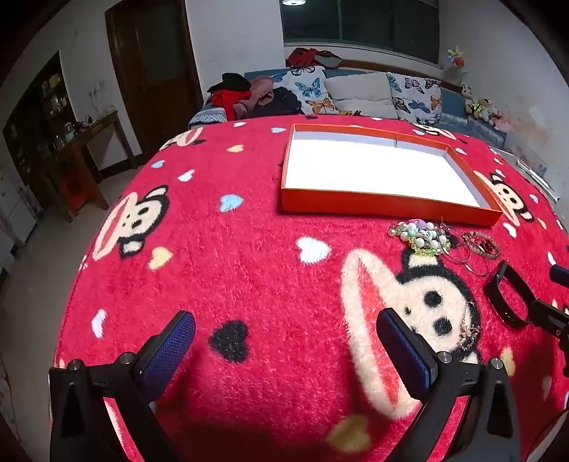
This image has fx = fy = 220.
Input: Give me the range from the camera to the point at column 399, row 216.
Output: 0.21 m
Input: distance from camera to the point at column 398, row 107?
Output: 1.37 m
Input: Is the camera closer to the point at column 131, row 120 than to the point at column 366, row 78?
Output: No
